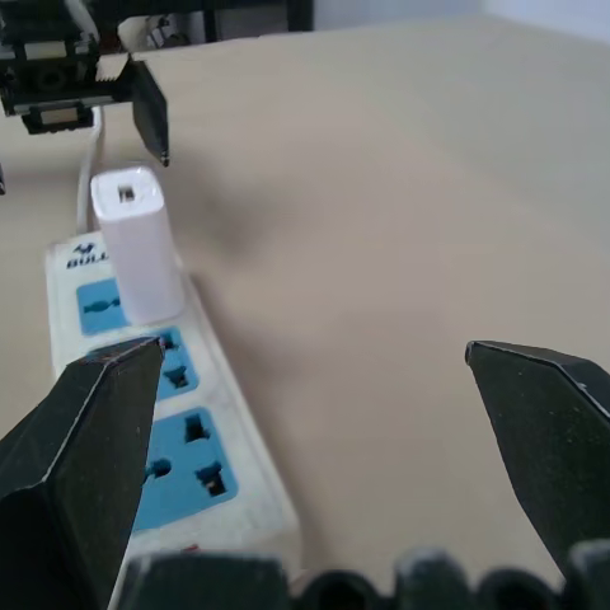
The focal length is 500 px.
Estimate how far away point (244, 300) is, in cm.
24.0
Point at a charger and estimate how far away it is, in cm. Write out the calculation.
Pixel: (135, 248)
Opposite edges: (120, 169), (158, 321)
Span in pixels = √((158 - 120)² + (321 - 169)²) = 157 px
Physical span ≈ 6.1 cm
Depth = focal length × physical span / span in pixels = 500 × 6.1 / 157 = 19.4 cm
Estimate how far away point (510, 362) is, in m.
0.087
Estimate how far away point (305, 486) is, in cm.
16.5
